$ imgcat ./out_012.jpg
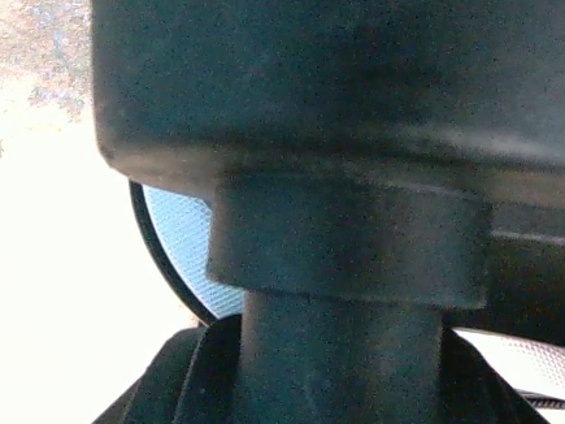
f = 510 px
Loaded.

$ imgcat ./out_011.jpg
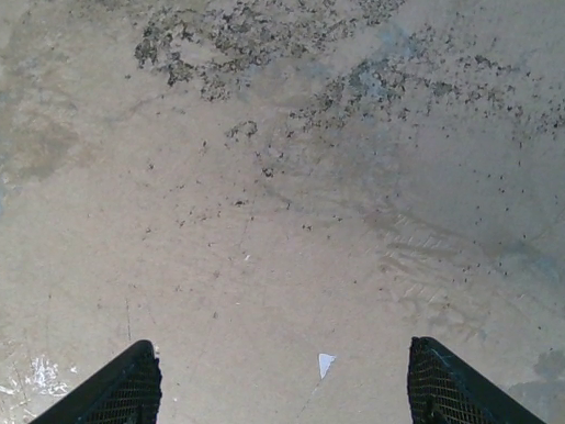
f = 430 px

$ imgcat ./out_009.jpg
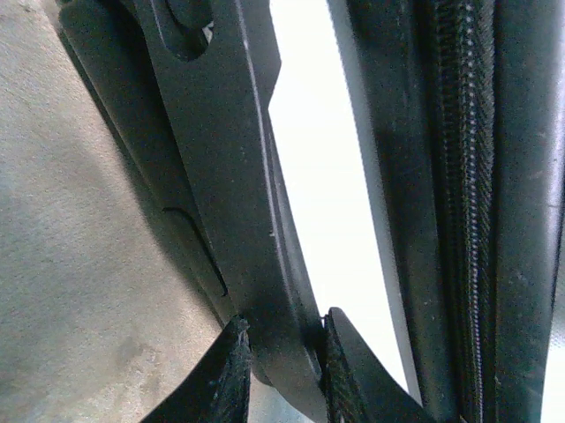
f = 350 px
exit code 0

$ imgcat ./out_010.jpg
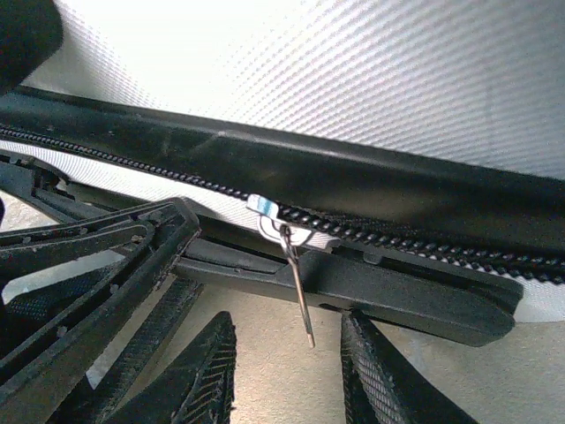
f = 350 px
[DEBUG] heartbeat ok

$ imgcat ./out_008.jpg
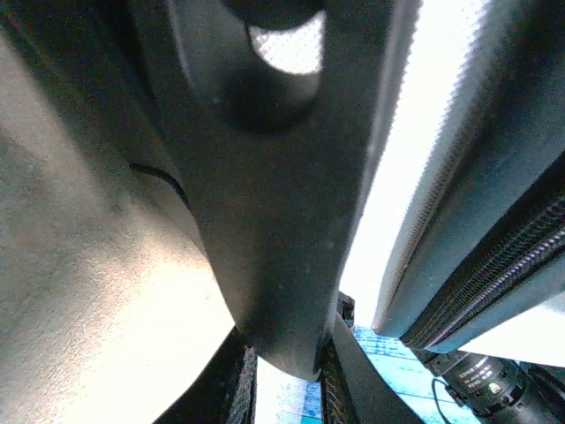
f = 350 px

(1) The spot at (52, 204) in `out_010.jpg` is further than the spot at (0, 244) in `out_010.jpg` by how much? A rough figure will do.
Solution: 3 cm
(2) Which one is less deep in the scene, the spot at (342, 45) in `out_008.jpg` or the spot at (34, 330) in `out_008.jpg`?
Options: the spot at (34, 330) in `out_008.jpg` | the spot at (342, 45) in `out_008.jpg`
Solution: the spot at (342, 45) in `out_008.jpg`
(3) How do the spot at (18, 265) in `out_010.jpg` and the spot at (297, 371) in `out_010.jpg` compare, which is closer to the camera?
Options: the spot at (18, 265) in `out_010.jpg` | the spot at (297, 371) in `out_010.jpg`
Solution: the spot at (18, 265) in `out_010.jpg`
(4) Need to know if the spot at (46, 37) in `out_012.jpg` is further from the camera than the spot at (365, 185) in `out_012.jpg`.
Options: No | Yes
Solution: Yes
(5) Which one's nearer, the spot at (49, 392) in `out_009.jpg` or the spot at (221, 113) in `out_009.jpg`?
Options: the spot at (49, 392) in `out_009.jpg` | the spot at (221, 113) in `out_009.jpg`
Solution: the spot at (221, 113) in `out_009.jpg`
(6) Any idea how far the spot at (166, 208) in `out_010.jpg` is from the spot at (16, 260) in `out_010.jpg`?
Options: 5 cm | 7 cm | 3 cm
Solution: 5 cm
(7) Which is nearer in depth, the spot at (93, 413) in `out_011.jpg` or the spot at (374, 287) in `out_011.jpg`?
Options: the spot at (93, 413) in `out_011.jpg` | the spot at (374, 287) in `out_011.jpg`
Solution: the spot at (93, 413) in `out_011.jpg`
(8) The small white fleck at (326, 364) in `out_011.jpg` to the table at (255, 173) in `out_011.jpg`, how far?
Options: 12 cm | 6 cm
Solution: 12 cm
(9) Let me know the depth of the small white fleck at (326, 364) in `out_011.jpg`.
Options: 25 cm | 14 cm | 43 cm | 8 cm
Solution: 25 cm
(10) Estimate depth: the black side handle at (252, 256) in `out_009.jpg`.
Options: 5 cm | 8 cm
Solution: 8 cm
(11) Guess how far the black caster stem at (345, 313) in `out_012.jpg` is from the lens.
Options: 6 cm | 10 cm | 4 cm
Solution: 6 cm
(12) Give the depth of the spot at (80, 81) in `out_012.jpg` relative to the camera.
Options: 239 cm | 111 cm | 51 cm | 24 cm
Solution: 24 cm
